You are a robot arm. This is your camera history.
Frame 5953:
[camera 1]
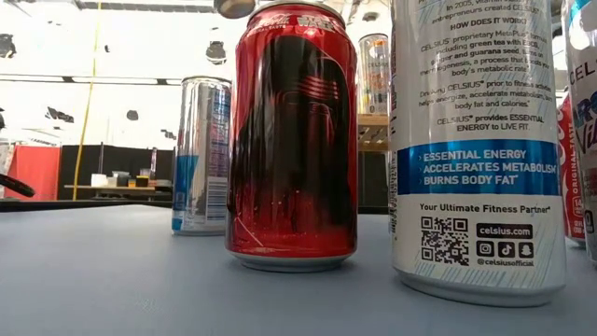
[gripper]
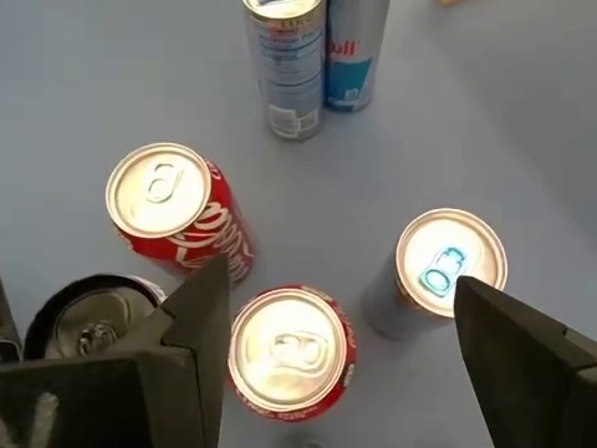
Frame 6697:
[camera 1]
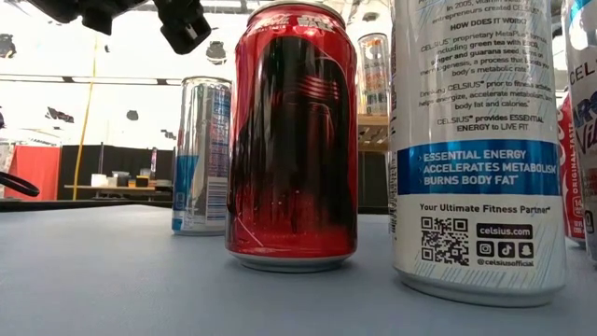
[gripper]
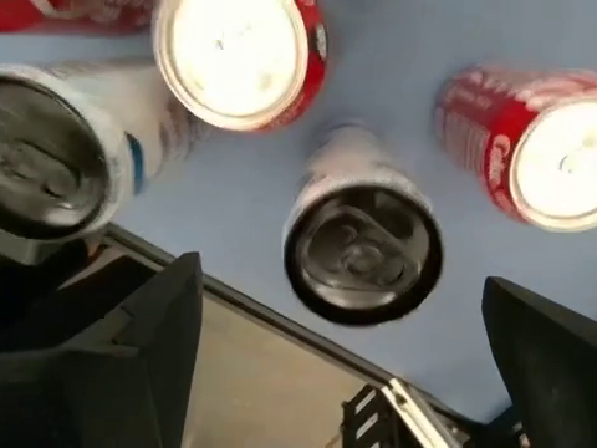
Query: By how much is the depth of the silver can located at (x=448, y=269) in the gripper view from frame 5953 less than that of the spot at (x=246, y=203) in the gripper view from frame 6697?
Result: 4.4 inches
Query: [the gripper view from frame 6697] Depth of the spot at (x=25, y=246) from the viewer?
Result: roughly 10.4 inches
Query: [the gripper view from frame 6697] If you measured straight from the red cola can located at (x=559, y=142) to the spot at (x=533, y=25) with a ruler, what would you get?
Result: roughly 5.5 inches
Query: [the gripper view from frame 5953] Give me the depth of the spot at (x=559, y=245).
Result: roughly 12.4 inches
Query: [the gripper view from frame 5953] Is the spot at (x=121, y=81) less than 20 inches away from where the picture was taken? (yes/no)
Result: yes
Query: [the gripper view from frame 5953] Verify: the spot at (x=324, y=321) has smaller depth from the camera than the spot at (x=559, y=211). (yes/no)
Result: yes
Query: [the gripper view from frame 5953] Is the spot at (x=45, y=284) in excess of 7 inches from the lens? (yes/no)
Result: yes
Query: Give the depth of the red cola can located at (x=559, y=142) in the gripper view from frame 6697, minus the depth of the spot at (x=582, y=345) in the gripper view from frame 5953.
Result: 2.6 inches
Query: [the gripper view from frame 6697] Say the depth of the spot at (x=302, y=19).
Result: roughly 5.3 inches
